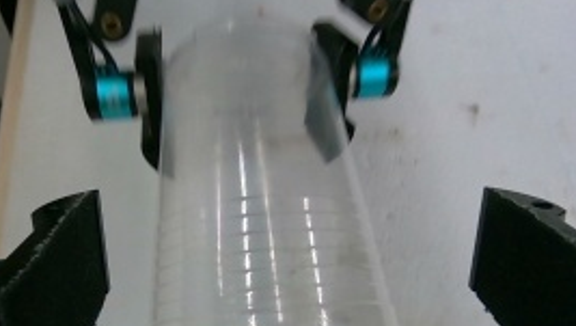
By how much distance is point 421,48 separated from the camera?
301 mm

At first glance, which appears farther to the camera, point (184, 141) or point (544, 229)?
point (184, 141)

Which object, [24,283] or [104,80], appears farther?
[104,80]

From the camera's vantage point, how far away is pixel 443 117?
0.278 meters

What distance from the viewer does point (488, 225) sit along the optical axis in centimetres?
10.0

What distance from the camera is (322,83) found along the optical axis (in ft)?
0.443

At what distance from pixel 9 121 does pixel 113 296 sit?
119 mm

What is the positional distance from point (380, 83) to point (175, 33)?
0.180 metres

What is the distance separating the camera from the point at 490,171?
10.39 inches

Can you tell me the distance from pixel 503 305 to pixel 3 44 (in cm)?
119.7

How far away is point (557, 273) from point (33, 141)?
248mm

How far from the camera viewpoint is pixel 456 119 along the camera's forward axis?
0.913 ft

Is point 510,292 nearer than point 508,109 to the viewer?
Yes

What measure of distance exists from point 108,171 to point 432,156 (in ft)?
0.572

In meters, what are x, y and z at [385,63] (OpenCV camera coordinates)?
(0.029, -0.030, 0.147)

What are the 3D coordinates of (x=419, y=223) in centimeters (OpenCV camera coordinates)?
(6.6, 3.1, 24.4)

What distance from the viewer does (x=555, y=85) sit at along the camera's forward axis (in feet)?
0.975

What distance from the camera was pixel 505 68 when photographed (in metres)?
0.300

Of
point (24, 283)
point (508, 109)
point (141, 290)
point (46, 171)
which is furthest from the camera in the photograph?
point (508, 109)

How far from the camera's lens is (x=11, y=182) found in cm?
23.2

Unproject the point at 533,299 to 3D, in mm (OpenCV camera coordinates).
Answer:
(44, 24, 87)

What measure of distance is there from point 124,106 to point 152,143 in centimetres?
1.4

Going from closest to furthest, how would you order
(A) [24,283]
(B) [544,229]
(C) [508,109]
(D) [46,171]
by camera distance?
(A) [24,283] → (B) [544,229] → (D) [46,171] → (C) [508,109]
